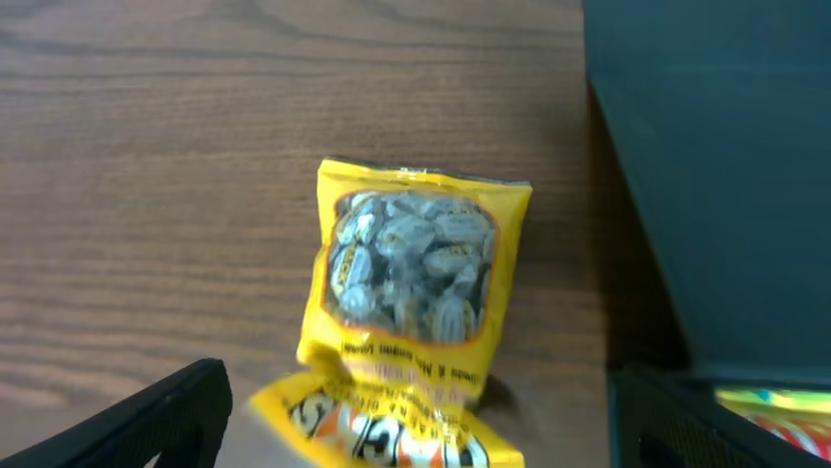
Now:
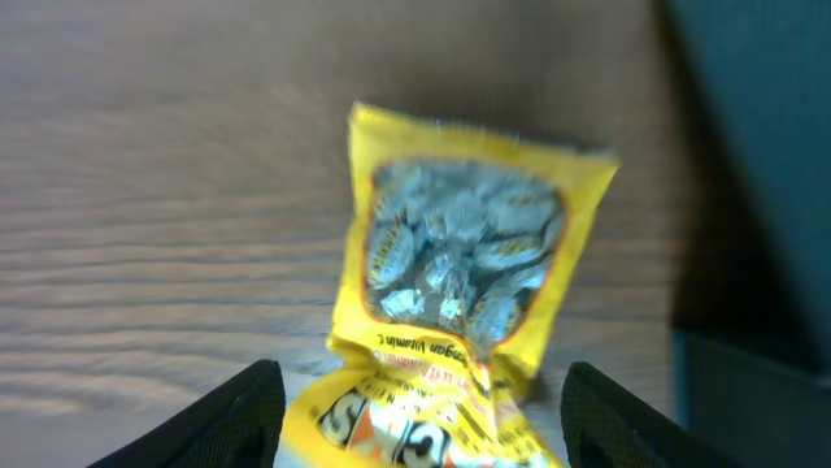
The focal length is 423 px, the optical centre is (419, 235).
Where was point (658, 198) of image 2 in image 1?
[595, 256]
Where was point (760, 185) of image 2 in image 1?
[648, 227]
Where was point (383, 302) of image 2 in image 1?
[345, 309]
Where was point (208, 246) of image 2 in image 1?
[211, 265]
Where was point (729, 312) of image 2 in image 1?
[658, 362]
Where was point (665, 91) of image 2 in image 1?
[601, 173]
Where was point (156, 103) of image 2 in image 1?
[195, 150]
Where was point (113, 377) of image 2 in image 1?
[100, 375]
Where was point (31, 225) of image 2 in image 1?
[69, 236]
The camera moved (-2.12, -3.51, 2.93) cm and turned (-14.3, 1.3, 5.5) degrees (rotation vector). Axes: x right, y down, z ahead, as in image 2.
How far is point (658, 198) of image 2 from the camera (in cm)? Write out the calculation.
Match in image 1: (595, 256)
Lens distortion: small
Without the rotation = (595, 256) rotated by (14.3, -1.3, -5.5) degrees = (584, 133)
Parallax in x = 584 - 658 = -74 px
Pixels from centre = 584 - 419 = 165 px
Depth = (focal length * move right - pixels from centre * move ahead) / parallax = (423 * (-2.12) - 165 * 2.93) / (-74) = (-896.76 - 483.45) / (-74) = -1380.21 / (-74) = 18.7 cm
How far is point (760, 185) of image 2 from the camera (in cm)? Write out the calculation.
Match in image 1: (648, 227)
Lens distortion: small
Without the rotation = (648, 227) rotated by (14.3, -1.3, -5.5) degrees = (638, 97)
Parallax in x = 638 - 760 = -122 px
Pixels from centre = 638 - 419 = 219 px
Depth = (focal length * move right - pixels from centre * move ahead) / parallax = (423 * (-2.12) - 219 * 2.93) / (-122) = (-896.76 - 641.67) / (-122) = -1538.43 / (-122) = 12.6 cm
